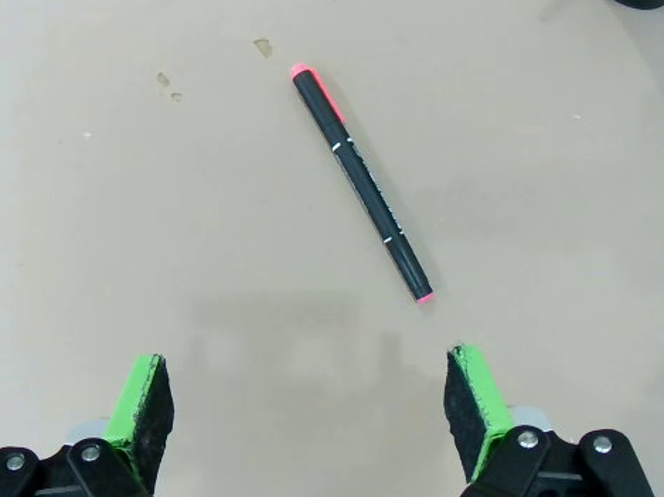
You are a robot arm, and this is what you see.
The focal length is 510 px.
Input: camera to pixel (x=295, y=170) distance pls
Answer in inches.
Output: Roughly 10.0 inches.
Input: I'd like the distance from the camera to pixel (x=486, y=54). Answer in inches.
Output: Maybe 9.9 inches.
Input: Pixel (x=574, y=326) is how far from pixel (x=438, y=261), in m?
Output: About 0.079 metres, straight-line.
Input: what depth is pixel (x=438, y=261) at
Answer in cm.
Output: Its depth is about 24.7 centimetres.
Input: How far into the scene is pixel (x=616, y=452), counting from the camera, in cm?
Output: Close to 9.0 centimetres.
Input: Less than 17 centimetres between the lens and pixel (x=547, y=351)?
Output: no
